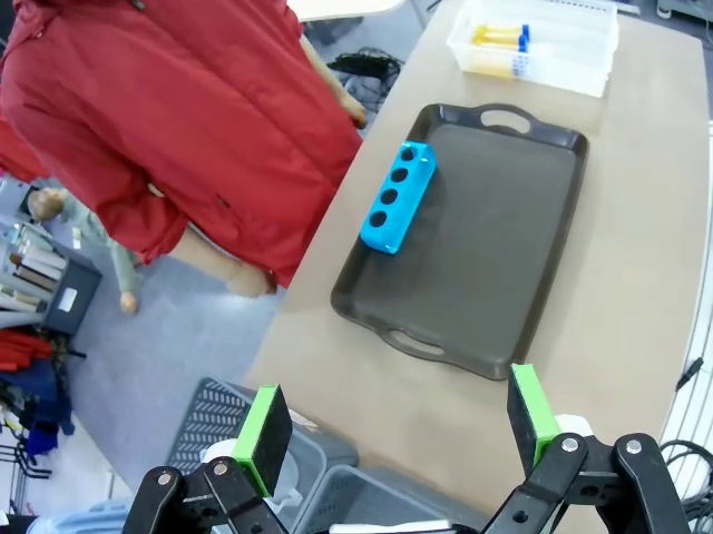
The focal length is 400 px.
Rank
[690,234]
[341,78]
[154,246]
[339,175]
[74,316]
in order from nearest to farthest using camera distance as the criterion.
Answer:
[690,234], [154,246], [339,175], [341,78], [74,316]

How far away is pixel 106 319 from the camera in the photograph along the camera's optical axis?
2.248 m

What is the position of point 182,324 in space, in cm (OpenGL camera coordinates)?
(-92.8, -26.2, -195.8)

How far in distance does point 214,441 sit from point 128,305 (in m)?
1.901

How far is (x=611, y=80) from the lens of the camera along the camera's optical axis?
561mm

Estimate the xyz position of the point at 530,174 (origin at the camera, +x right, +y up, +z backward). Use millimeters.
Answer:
(257, 151, -564)

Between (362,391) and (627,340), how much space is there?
14.63 inches

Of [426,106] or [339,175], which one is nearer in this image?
[426,106]

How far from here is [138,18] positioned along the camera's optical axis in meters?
0.392

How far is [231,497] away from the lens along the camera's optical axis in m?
0.084

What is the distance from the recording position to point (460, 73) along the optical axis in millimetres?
681

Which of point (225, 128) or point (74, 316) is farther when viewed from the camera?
point (74, 316)

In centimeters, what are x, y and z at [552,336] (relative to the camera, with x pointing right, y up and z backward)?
(25.0, -8.2, -48.6)

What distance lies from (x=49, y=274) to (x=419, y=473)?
2668 millimetres

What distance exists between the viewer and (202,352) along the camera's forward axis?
1.842 m

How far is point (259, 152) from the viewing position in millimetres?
590

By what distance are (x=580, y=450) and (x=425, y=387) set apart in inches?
17.97

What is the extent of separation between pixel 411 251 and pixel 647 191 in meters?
0.378

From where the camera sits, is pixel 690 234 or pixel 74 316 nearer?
pixel 690 234

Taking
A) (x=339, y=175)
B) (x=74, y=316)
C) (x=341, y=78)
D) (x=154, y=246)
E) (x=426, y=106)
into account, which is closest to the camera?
(x=154, y=246)

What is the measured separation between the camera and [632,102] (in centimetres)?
53.4

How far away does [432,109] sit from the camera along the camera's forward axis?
644 millimetres

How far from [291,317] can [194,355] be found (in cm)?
144.6
